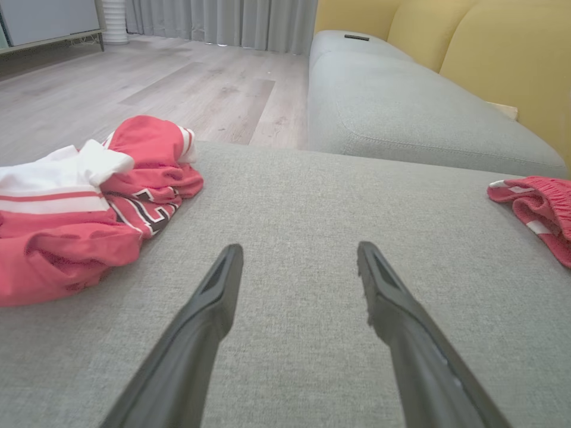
A straight line from the grey sofa seat at <393, 112> to the point at <169, 172> would be 569 mm long.
Measured from the camera, the grey sofa seat at <393, 112> is 661 mm away.
The distance between the lens and the point at <423, 243> is 250 mm.
